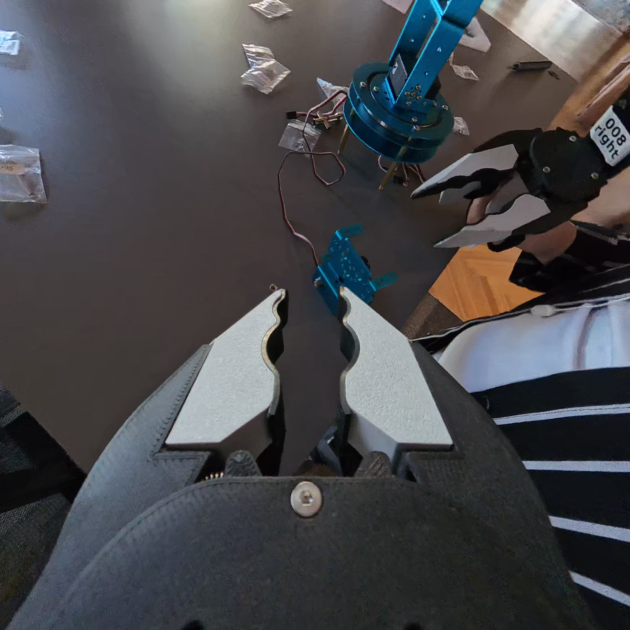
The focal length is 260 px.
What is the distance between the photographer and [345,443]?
0.200m

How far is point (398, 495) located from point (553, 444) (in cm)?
18.9

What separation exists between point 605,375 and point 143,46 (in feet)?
1.829

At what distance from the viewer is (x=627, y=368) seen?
6.62 inches

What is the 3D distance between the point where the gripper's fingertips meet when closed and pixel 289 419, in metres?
0.108

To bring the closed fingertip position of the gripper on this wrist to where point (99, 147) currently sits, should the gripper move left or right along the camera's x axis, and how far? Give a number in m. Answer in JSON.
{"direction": "left", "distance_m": 0.203}

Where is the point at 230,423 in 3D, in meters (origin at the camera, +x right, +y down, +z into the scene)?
(-0.022, 0.028, 0.068)

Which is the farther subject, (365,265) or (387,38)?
(387,38)

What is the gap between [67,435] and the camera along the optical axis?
0.165m

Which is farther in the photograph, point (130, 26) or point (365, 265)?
point (130, 26)

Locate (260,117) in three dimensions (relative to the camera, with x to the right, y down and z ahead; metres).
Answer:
(-0.067, -0.242, 0.324)

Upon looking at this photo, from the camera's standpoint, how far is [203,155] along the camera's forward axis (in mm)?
278

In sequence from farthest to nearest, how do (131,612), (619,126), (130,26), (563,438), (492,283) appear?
(492,283), (130,26), (619,126), (563,438), (131,612)

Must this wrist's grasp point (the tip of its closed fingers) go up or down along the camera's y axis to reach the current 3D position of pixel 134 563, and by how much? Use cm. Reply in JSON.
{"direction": "down", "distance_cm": 5.4}

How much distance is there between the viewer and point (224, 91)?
32.5 cm

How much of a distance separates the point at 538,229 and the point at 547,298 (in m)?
0.081

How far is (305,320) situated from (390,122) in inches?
8.34

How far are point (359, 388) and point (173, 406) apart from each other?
0.052m

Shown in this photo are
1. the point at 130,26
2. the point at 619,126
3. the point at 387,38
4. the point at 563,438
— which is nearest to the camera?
the point at 563,438

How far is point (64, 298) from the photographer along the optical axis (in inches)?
7.62

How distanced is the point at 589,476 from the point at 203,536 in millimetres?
211

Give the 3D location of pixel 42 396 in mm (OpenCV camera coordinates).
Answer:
(-174, 52, 169)

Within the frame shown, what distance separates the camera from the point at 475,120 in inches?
18.34

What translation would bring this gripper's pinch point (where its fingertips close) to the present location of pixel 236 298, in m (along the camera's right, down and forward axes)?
(-0.067, 0.000, 0.076)

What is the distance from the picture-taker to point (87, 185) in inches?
9.13

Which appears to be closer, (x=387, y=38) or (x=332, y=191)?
(x=332, y=191)

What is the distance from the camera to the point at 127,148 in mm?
257
